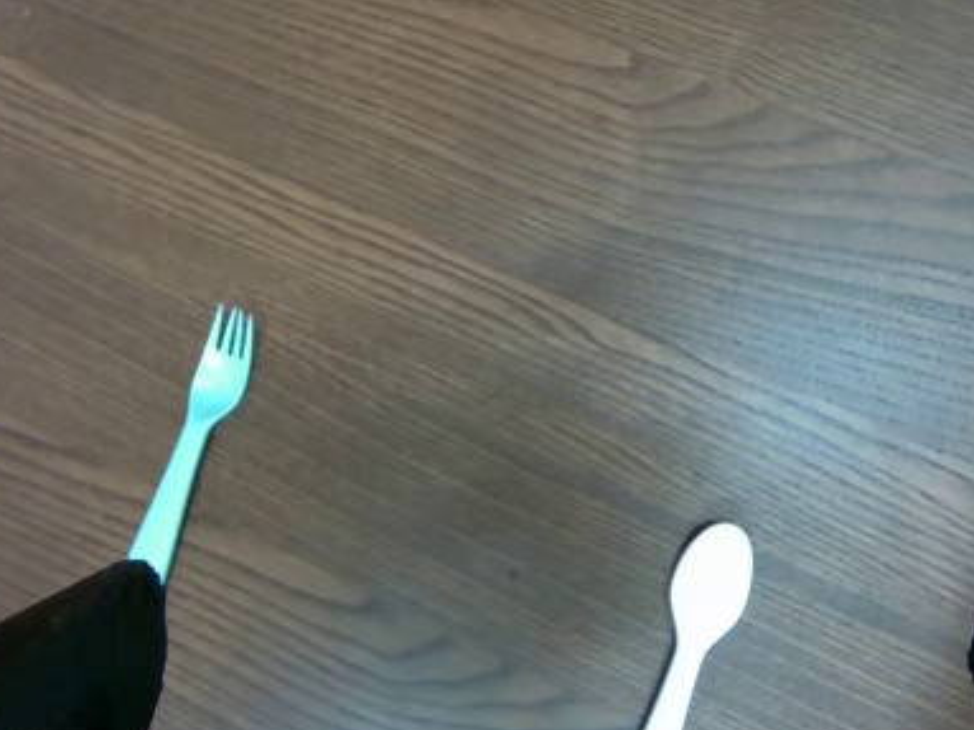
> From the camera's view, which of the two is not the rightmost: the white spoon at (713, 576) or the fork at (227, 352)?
The fork
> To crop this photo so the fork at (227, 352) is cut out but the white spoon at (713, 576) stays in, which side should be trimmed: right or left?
Left
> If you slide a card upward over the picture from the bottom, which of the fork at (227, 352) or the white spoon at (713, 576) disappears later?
The fork
